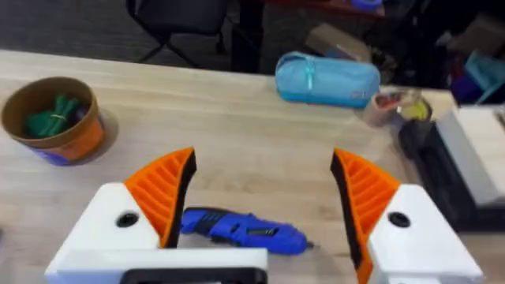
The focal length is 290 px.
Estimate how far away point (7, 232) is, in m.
0.46
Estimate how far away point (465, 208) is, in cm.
49.6
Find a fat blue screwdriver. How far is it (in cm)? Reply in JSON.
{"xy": [237, 229], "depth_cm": 44.7}
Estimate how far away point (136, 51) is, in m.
1.91
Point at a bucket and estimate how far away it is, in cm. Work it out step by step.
Pixel: (64, 148)
Opposite edges: (38, 81), (66, 164)
Span in pixels = √((66 - 38)² + (164 - 81)²) = 88 px
Physical span ≈ 15.6 cm
Depth = focal length × physical span / span in pixels = 290 × 15.6 / 88 = 51.4 cm
